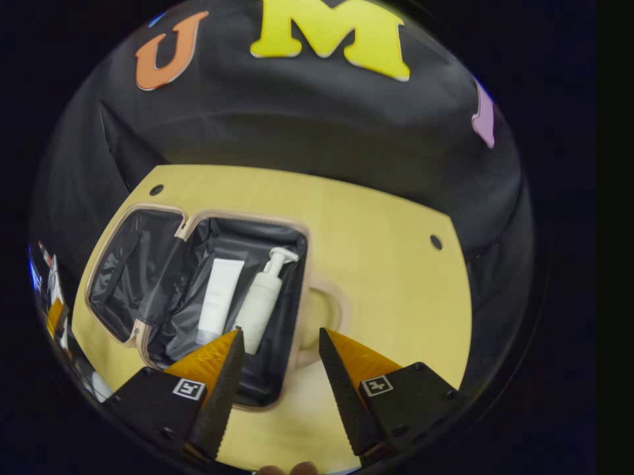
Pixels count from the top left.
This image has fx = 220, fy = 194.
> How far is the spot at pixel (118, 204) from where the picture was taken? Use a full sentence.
The range from the camera to the spot at pixel (118, 204) is 407 millimeters.
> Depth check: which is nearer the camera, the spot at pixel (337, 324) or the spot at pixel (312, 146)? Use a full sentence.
Out of the spot at pixel (337, 324) and the spot at pixel (312, 146), closest to the camera is the spot at pixel (337, 324).
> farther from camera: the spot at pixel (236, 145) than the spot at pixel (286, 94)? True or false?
true
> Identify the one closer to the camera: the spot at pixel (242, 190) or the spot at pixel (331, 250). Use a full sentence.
Looking at the spot at pixel (242, 190) and the spot at pixel (331, 250), the camera sits closer to the spot at pixel (331, 250).
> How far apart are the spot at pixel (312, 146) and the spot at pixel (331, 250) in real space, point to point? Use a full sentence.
The vector from the spot at pixel (312, 146) to the spot at pixel (331, 250) has a length of 318 millimeters.
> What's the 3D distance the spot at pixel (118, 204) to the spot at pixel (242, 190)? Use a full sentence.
As the crow flies, the spot at pixel (118, 204) to the spot at pixel (242, 190) is 417 millimeters.
